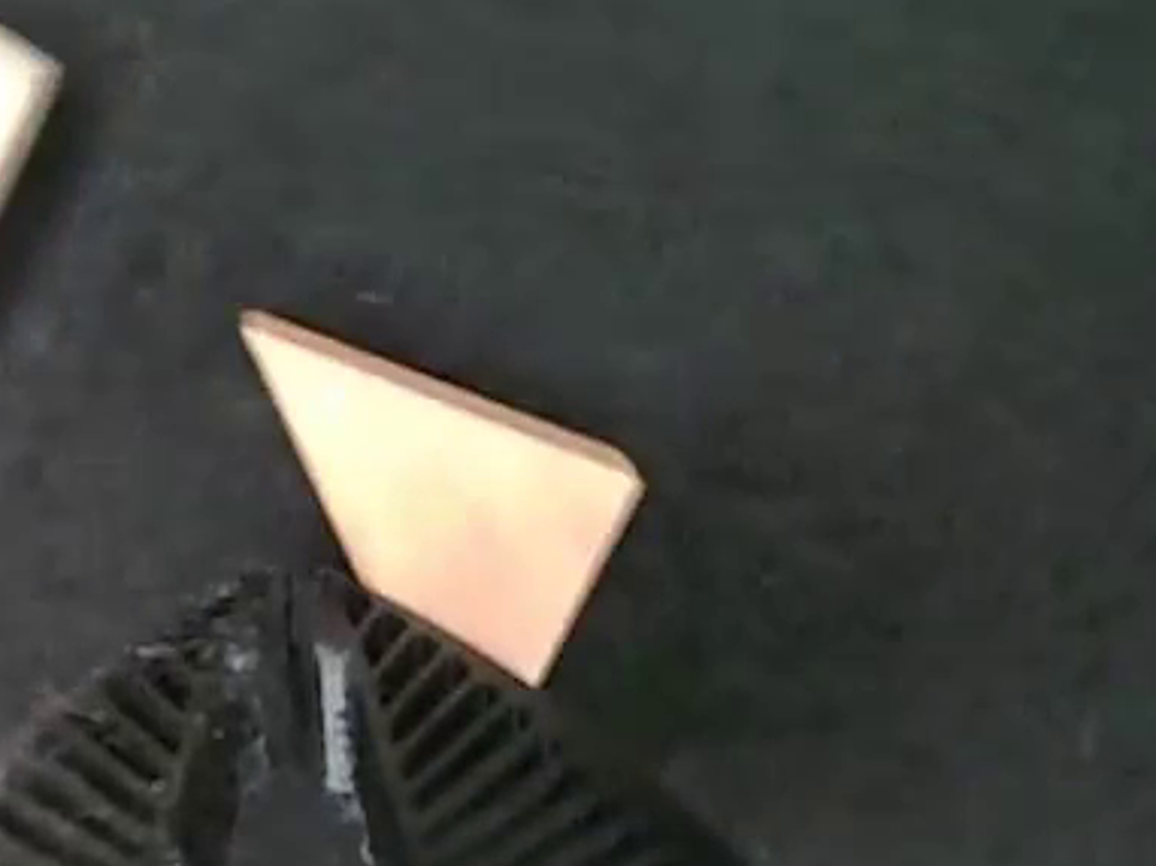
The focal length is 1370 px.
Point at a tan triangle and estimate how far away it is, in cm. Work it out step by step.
Location: (464, 504)
Edges: (280, 411), (598, 581)
Span in pixels = sqrt((598 - 280)**2 + (581 - 411)**2) = 361 px
Actual span ~ 3.1 cm
Distance = focal length * actual span / span in pixels = 1370 * 3.1 / 361 = 11.8 cm
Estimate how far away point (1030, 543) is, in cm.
12.3
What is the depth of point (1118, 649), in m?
0.13
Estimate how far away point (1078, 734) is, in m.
0.13
